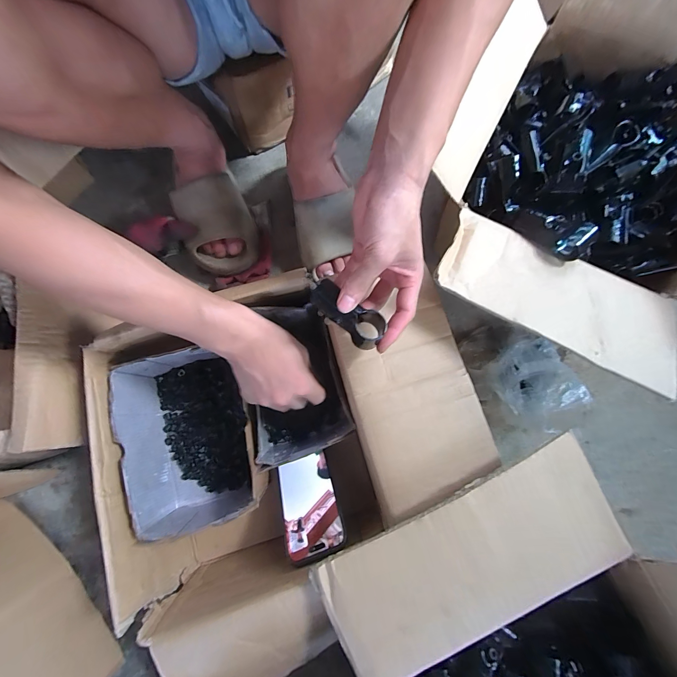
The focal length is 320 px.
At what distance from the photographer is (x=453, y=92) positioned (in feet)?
0.87

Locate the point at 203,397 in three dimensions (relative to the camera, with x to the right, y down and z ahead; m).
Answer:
(-0.197, 0.087, 0.468)

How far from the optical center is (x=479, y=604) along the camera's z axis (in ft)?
0.99

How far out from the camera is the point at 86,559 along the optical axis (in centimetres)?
44.9

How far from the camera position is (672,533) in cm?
45.2

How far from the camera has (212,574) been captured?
41.3cm

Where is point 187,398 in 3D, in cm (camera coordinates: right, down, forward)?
(-22.4, 8.9, 47.5)

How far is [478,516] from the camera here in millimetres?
309

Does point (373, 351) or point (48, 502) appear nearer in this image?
point (373, 351)

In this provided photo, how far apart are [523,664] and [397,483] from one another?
26.4cm

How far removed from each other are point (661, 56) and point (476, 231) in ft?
1.20

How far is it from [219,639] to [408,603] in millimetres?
197

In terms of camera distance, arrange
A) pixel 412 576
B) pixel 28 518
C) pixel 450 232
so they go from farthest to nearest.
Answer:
pixel 28 518 → pixel 450 232 → pixel 412 576

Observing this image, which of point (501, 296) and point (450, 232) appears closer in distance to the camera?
point (501, 296)

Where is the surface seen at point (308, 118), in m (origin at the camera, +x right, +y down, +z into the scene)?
(-0.034, -0.254, 0.370)

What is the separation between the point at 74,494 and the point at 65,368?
20.5cm

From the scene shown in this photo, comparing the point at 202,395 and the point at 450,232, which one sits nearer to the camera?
the point at 450,232

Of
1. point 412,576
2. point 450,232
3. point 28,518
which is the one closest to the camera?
point 412,576

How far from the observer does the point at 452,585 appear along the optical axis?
0.30 meters

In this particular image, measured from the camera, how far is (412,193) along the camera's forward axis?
27.5 cm

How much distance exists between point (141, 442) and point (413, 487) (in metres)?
0.34

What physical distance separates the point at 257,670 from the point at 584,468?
41.3cm

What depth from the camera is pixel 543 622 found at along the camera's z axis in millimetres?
386
